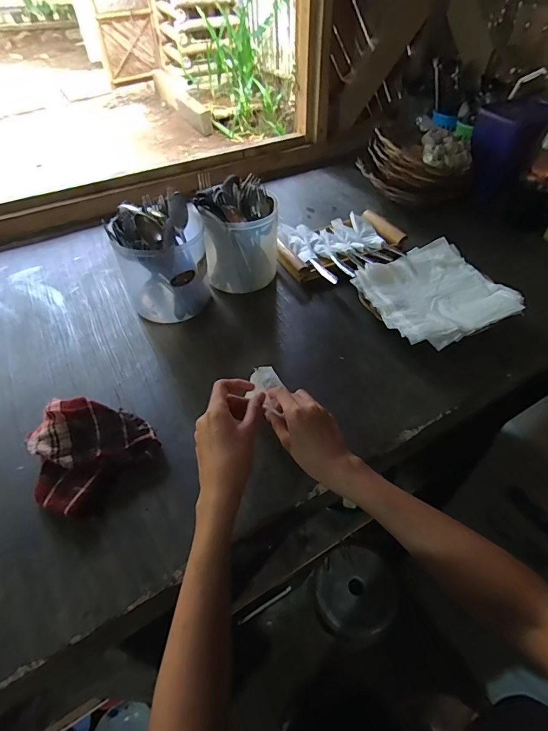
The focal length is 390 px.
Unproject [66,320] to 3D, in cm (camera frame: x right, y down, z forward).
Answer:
(-35.4, -7.7, 66.0)

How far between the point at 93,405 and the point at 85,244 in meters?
0.501

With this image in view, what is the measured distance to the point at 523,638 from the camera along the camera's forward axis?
30.7cm

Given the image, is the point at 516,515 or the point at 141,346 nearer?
the point at 141,346

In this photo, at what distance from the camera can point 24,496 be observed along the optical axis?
449 millimetres

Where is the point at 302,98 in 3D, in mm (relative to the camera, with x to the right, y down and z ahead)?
(75, -702, 1015)

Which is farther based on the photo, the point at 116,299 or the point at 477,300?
the point at 116,299

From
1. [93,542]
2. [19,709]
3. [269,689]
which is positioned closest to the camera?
[93,542]

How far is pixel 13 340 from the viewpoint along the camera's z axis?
0.628 meters

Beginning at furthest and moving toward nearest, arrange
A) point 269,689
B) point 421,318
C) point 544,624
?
point 269,689
point 421,318
point 544,624

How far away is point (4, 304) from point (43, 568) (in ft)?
1.609

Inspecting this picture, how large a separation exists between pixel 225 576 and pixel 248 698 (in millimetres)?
1077

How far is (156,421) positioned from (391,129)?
114.0 cm

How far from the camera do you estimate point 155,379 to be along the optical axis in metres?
0.571

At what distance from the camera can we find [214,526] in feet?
1.117

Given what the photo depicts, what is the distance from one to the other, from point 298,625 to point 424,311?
105.4 cm

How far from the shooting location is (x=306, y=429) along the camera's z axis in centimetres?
42.3

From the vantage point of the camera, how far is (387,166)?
2.875ft

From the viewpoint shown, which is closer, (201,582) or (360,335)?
(201,582)

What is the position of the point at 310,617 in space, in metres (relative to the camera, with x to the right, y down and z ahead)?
(0.112, 0.769, 1.179)

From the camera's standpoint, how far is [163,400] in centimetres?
54.5

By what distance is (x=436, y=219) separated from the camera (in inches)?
37.42

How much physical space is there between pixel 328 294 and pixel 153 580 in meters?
0.513
